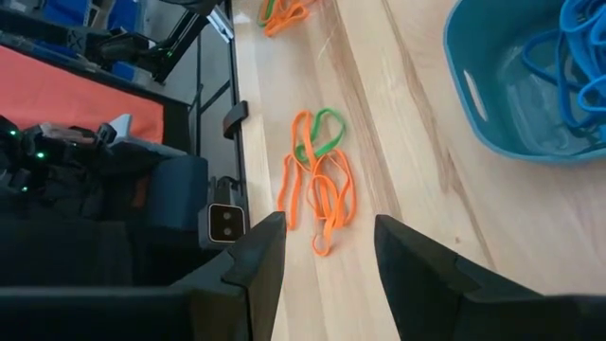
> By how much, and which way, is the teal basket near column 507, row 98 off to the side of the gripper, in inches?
Roughly 4.6in to the right for the teal basket near column 507, row 98.
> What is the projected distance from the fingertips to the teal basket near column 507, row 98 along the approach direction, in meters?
The teal basket near column 507, row 98: 0.099m.
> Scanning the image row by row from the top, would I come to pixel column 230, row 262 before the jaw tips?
No.
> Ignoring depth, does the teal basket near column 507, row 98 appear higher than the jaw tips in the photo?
Yes.
